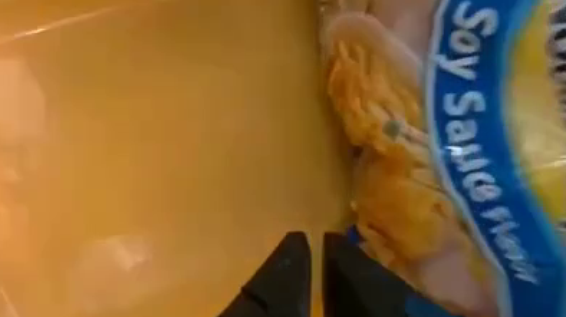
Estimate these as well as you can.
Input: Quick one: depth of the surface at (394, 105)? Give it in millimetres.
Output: Approximately 127 millimetres.
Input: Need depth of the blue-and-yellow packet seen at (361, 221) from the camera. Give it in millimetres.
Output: Approximately 157 millimetres.
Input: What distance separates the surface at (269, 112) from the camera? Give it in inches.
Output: Approximately 6.4 inches.
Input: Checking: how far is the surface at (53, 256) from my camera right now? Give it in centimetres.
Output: Approximately 14.2 centimetres.
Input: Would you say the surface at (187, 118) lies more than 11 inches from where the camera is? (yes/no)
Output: No.
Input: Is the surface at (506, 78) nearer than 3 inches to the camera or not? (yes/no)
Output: No.
